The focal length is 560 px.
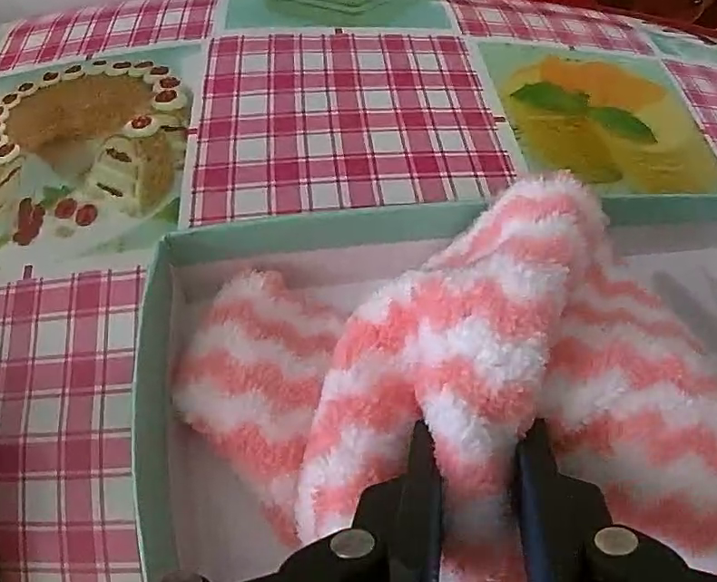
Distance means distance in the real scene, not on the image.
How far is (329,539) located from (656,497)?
67mm

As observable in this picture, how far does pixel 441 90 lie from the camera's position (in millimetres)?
233

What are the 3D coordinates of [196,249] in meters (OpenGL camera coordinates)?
(-0.045, 0.011, -0.151)

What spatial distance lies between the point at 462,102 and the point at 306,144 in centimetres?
7.2

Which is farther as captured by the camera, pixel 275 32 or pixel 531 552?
pixel 275 32

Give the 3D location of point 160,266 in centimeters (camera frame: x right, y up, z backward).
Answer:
(-5.3, 0.6, -14.1)

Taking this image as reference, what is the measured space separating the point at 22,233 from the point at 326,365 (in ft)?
0.43

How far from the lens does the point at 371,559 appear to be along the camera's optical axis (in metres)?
0.07

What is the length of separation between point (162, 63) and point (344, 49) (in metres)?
0.09

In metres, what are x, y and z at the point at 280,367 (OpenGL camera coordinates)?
(-0.020, -0.019, -0.139)

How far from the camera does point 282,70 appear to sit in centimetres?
23.2

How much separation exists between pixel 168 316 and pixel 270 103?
0.12 m

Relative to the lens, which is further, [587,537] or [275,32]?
[275,32]

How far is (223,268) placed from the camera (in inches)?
6.09

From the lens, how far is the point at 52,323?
16.5 centimetres

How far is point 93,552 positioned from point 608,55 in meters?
0.32

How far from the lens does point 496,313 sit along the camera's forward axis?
100mm

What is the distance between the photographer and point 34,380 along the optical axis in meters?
0.15

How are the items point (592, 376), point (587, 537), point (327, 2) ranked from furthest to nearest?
point (327, 2)
point (592, 376)
point (587, 537)

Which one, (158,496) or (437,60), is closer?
(158,496)

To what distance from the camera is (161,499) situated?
119 millimetres

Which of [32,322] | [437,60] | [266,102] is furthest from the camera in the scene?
[437,60]

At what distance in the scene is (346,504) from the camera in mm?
106
